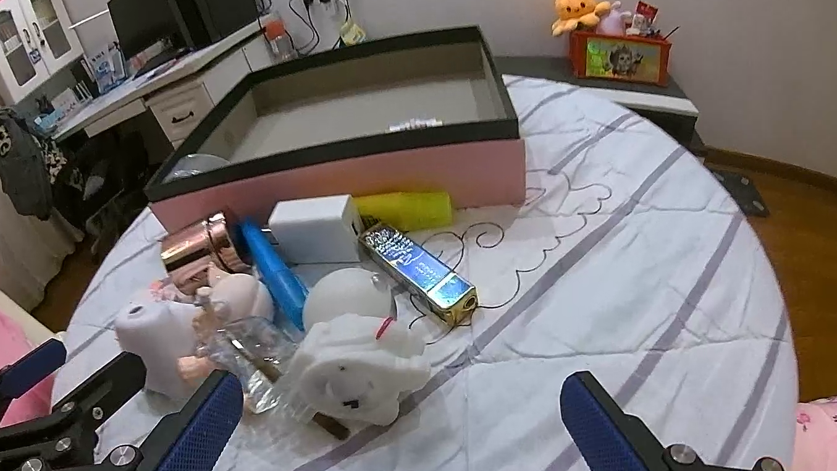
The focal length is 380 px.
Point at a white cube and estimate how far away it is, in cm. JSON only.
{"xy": [314, 226], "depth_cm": 21.1}
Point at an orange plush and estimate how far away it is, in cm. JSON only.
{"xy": [576, 7], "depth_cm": 85.2}
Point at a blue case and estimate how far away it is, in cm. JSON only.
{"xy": [273, 269], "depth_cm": 20.8}
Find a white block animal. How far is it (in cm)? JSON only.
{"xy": [357, 374], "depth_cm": 13.7}
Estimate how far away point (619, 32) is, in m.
0.852
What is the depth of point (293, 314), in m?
0.194
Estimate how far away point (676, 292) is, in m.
0.160
